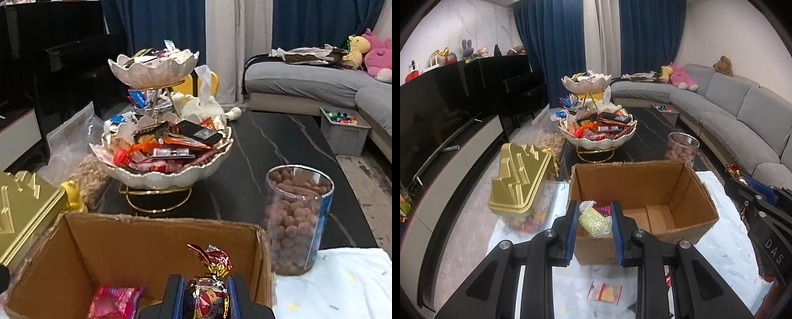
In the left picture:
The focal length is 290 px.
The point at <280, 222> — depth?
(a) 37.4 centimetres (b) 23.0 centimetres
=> (a)
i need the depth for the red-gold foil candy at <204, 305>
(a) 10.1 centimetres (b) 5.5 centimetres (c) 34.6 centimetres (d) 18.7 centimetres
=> (a)
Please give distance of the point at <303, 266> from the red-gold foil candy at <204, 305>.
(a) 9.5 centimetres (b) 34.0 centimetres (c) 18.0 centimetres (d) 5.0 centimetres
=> (b)
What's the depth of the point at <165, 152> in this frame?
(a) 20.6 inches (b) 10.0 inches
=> (a)
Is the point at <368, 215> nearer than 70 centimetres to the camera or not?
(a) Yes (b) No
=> (b)
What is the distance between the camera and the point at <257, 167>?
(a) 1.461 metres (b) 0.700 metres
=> (b)
